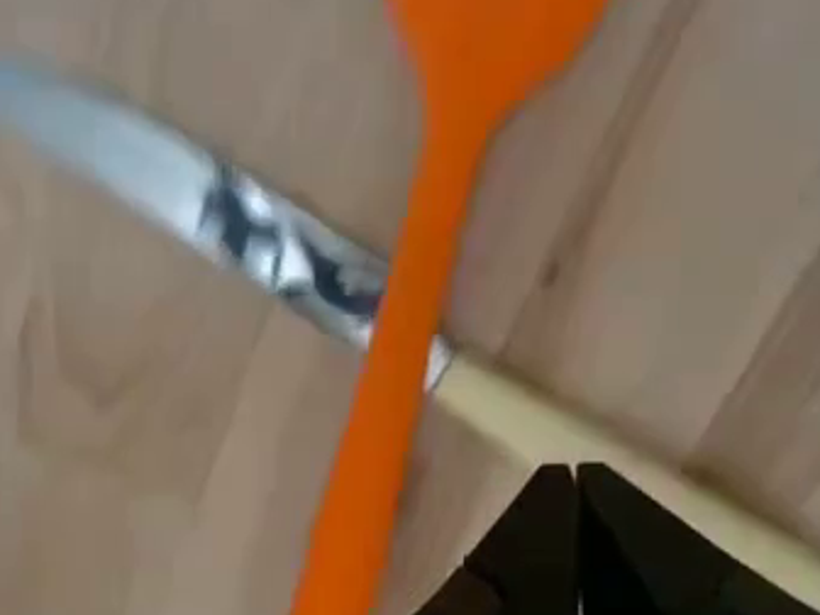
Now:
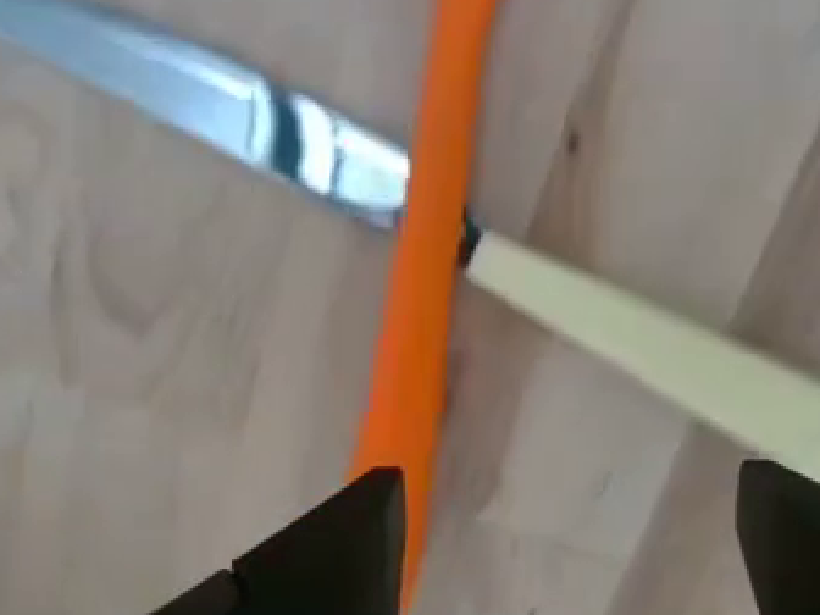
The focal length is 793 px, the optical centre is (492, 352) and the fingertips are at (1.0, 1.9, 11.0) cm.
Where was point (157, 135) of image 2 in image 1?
[131, 219]
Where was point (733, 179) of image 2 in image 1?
[705, 326]
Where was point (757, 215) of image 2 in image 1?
[725, 362]
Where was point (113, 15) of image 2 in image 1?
[101, 98]
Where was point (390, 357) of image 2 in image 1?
[349, 459]
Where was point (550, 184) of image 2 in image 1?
[523, 312]
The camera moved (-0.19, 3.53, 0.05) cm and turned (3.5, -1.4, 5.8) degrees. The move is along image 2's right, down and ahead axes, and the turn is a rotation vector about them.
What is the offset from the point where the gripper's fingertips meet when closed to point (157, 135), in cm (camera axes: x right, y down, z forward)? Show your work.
Same point in image 1: (131, 219)
Lens distortion: small
Without the rotation = (131, 219) rotated by (-3.5, 1.4, -5.8) degrees = (148, 305)
Disparity in y = 305 - 135 = 170 px
Pixels from centre = 305 - 352 = -47 px
Depth = (focal length × move down - pixels from centre × move ahead) / disparity = (793 × 3.53 - (-47) × 0.05) / 170 = (2799.29 - (-2.35)) / 170 = 2801.64 / 170 = 16.5 cm
Right of the camera = (x - centre x) × depth / focal length = (157 - 492) × 16.5 / 793 = -7.0 cm
Down from the camera = (y - centre y) × depth / focal length = (135 - 352) × 16.5 / 793 = -4.5 cm
From the fingertips = (right, down, depth) - fingertips = (-7.0, -4.5, 16.5) - (1.0, 1.9, 11.0) = (-8.0, -6.4, 5.5) cm
Would closing now pinch that exact spot? no
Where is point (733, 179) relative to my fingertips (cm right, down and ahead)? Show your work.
Same point in image 1: (705, 326)
Lens distortion: small
Without the rotation = (705, 326) rotated by (-3.5, 1.4, -5.8) degrees = (724, 352)
Disparity in y = 352 - 179 = 173 px
Pixels from centre = 352 - 352 = 0 px
Depth = (focal length × move down - pixels from centre × move ahead) / disparity = (793 × 3.53 - 0 × 0.05) / 173 = (2799.29 - 0) / 173 = 2799.29 / 173 = 16.2 cm
Right of the camera = (x - centre x) × depth / focal length = (733 - 492) × 16.2 / 793 = 4.9 cm
Down from the camera = (y - centre y) × depth / focal length = (179 - 352) × 16.2 / 793 = -3.5 cm
From the fingertips = (right, down, depth) - fingertips = (4.9, -3.5, 16.2) - (1.0, 1.9, 11.0) = (3.9, -5.4, 5.2) cm
Would closing now pinch that exact spot? no
